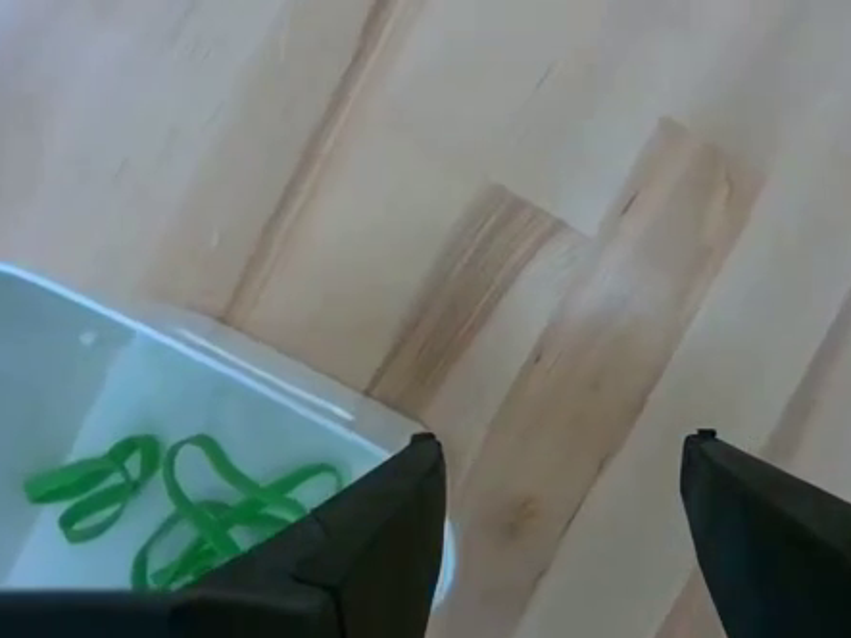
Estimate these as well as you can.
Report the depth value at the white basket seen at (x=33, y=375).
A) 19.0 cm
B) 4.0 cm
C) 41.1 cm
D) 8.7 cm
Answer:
A
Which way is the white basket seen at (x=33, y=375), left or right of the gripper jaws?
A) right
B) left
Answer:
B
